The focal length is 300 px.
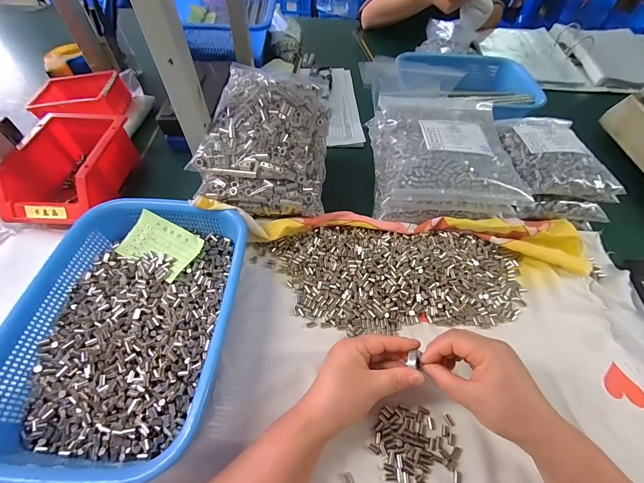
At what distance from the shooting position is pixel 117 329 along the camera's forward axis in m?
0.322

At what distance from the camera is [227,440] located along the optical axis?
0.302 meters

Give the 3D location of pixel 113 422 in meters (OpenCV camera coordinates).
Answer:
(-0.194, 0.169, 0.282)

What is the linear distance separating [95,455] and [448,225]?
474mm

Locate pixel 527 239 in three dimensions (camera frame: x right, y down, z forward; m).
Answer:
(0.310, -0.003, 0.448)

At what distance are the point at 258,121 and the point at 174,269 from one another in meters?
0.215

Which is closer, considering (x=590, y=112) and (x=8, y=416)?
(x=8, y=416)

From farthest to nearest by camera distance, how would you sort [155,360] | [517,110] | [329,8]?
[329,8], [517,110], [155,360]

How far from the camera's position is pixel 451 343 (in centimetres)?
27.8

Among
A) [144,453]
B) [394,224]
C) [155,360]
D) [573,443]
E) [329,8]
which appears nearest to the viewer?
[573,443]

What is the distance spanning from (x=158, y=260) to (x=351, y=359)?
264mm

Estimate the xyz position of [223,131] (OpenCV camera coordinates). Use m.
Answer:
(-0.128, -0.144, 0.393)

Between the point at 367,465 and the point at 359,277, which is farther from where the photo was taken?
the point at 359,277

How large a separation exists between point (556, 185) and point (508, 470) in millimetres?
359

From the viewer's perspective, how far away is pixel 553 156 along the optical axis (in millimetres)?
428

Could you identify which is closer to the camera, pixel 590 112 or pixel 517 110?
pixel 517 110

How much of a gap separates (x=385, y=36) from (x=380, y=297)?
0.874 meters

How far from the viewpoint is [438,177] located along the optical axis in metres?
0.398

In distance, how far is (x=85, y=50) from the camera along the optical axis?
607mm

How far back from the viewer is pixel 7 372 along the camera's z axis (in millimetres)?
285

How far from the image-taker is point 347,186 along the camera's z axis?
636 millimetres

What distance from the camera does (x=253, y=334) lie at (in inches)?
14.47

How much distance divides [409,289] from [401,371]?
5.11 inches
